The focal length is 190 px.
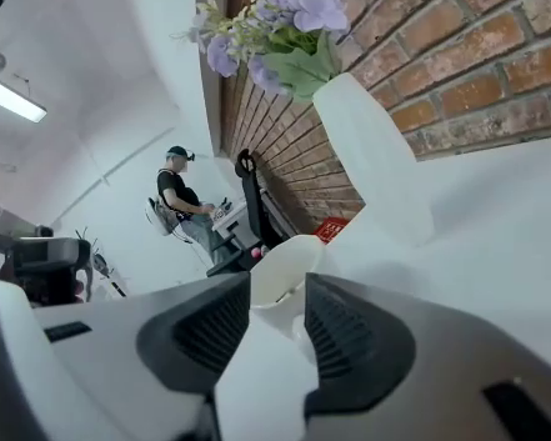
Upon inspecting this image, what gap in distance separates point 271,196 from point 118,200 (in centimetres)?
212.8

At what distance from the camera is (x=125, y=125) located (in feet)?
6.61

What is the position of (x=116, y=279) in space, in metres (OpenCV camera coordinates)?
(-2.172, 0.904, 2.179)

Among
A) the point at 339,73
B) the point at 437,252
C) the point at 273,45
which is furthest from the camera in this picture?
the point at 437,252

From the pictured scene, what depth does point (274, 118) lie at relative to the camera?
72.1 centimetres

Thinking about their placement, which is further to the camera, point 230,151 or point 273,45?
point 230,151

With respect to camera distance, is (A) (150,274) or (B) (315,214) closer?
(B) (315,214)

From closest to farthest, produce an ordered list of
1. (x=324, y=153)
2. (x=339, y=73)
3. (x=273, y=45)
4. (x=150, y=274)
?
(x=273, y=45) → (x=339, y=73) → (x=324, y=153) → (x=150, y=274)

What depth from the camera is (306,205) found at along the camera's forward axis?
1127 millimetres

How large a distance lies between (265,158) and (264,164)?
12.0 centimetres

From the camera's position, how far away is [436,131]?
25.9 centimetres

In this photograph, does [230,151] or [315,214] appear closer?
[315,214]

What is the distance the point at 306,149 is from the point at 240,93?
47.9 cm

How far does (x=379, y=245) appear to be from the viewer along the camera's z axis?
0.26 metres

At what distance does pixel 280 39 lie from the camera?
0.12 m

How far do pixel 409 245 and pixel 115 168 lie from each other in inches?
121.03

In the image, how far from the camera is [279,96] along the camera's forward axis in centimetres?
58.5

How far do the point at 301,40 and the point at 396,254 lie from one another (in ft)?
0.86

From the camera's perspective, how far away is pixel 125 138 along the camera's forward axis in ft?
6.70

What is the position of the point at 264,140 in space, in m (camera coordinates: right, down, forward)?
(-0.064, -0.445, 0.984)

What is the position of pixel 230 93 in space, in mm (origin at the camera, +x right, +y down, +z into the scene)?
(-262, -712, 892)

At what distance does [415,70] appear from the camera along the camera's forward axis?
0.685 feet

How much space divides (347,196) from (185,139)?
2.44 m
